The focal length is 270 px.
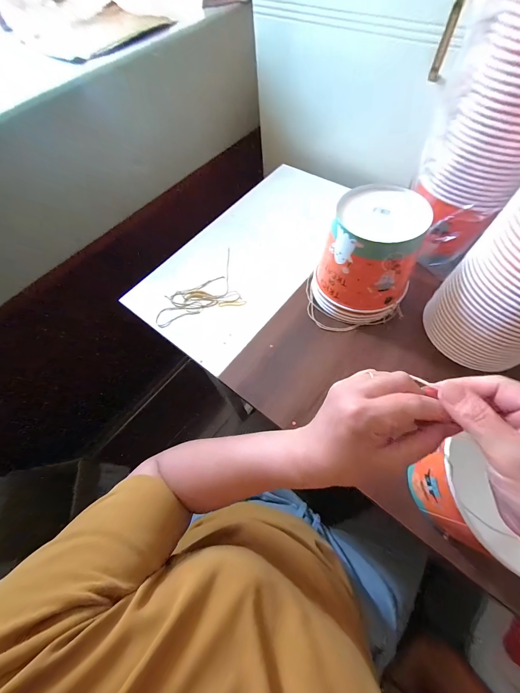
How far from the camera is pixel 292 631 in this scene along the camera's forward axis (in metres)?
0.212

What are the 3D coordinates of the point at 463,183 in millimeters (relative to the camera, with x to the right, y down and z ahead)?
(310, -247, 410)

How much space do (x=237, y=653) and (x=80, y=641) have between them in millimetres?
100

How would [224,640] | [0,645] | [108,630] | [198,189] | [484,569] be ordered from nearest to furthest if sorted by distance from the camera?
[0,645] < [108,630] < [224,640] < [484,569] < [198,189]

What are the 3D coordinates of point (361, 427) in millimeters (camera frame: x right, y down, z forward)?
(71, 56, 188)

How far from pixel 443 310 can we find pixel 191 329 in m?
0.439

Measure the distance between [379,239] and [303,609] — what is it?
41.2 centimetres

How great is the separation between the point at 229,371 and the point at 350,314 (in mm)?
242

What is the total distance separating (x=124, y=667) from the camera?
15.0cm

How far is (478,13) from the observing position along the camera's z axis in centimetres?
30.6

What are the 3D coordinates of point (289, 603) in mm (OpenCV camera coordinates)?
(26, 221, 231)

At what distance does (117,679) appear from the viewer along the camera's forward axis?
144 mm

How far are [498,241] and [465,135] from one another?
162mm

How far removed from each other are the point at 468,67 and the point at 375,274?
26.4 centimetres

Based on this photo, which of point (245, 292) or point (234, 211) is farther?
point (234, 211)

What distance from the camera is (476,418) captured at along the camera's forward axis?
173mm

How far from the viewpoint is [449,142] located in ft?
1.298

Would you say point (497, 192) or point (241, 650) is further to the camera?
point (497, 192)

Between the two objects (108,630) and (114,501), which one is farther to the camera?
(114,501)

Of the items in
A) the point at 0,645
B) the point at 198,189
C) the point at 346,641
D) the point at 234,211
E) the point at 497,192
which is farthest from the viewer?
the point at 198,189

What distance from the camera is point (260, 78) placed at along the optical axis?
2.359ft

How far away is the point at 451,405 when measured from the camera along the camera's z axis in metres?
0.187

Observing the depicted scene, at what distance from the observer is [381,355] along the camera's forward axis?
47.0 cm
